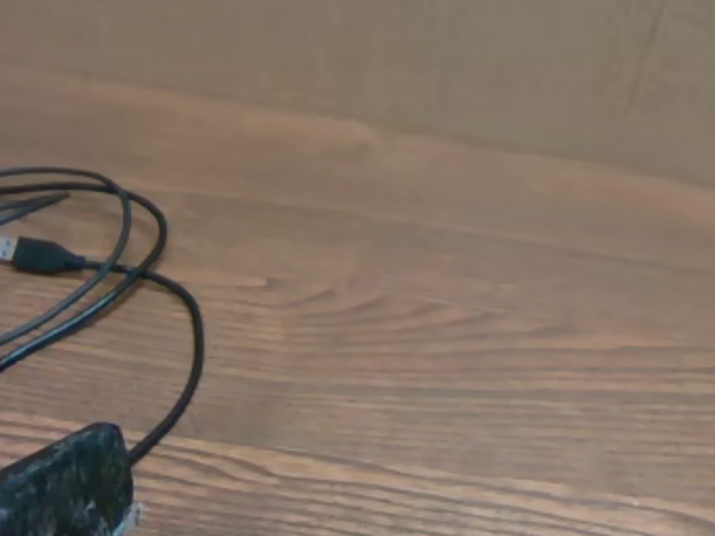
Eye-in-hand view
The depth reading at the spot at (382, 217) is 48.2cm.
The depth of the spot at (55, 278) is 39.6cm.
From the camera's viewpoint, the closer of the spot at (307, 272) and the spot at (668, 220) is the spot at (307, 272).
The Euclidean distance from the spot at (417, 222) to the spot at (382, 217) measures 2.5cm.
